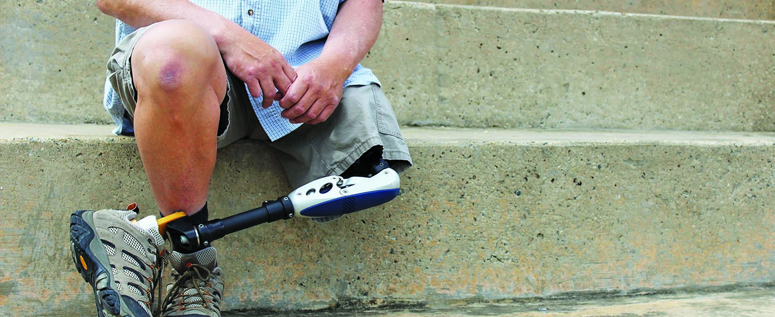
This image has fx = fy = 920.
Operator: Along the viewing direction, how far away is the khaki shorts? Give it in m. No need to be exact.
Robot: 1.7 m
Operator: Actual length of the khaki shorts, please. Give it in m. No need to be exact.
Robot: 0.6 m
